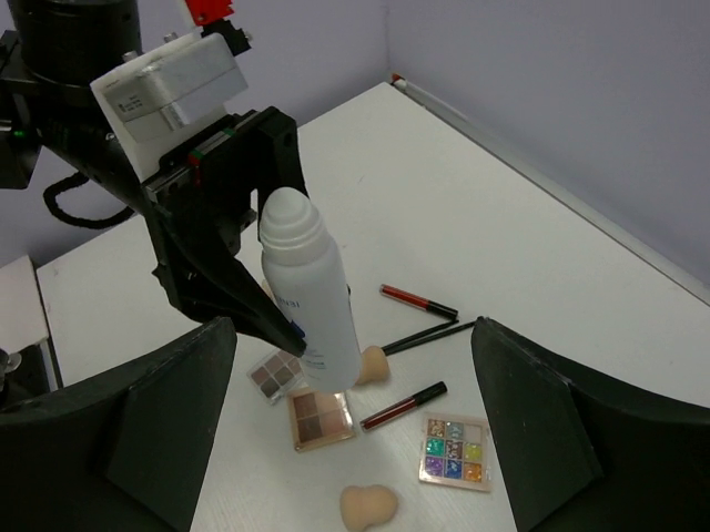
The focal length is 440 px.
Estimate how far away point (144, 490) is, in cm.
8.7
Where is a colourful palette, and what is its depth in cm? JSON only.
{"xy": [453, 452], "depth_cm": 44.7}
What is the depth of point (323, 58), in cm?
78.3
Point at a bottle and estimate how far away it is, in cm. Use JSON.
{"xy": [313, 290], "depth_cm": 23.2}
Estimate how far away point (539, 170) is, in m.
0.670
